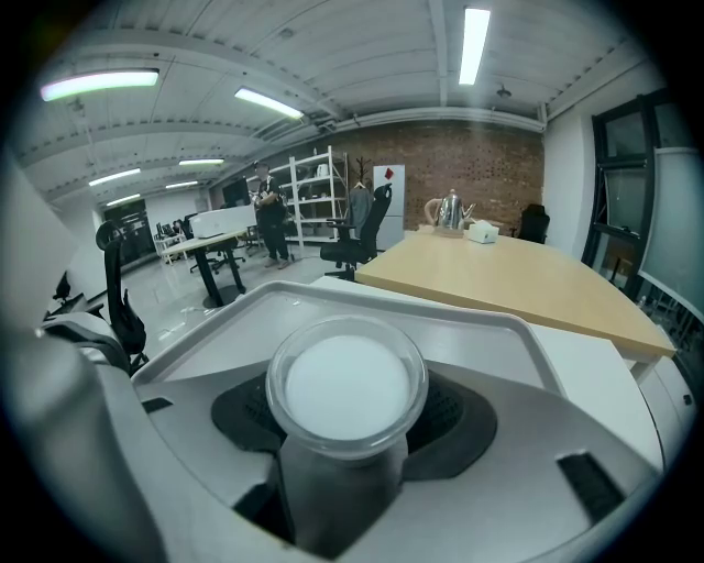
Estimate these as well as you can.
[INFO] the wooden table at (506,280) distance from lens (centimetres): 32
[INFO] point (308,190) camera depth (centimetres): 362
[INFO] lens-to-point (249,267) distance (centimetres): 266
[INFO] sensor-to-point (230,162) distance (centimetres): 383
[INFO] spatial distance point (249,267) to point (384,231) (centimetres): 250
